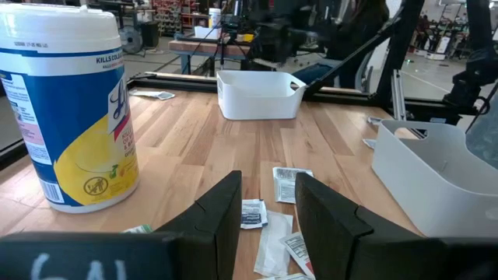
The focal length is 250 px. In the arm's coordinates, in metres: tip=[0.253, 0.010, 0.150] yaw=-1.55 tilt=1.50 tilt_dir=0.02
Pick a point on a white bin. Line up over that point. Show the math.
White bin: pixel (440, 181)
Where the gripper would land: below the image
Error right in the image ~ 0.200 m
Error up in the image ~ 0.139 m
Image right, in the arm's axes = (cos(yaw), sin(yaw)) = (cos(-1.55), sin(-1.55)) = (0.021, -1.000)
Image up, in the arm's axes = (-sin(yaw), cos(yaw)) = (1.000, 0.021)
Move = error right * image right + error up * image up = 0.200 * (0.021, -1.000) + 0.139 * (1.000, 0.021) = (0.143, -0.197) m
New position = tip + move = (0.253, 0.010) + (0.143, -0.197) = (0.396, -0.187) m
Distance to move = sqrt(0.143**2 + (-0.197)**2) = 0.243 m
Already lined up (within 0.02 m)? 0.243 >= 0.02, so no
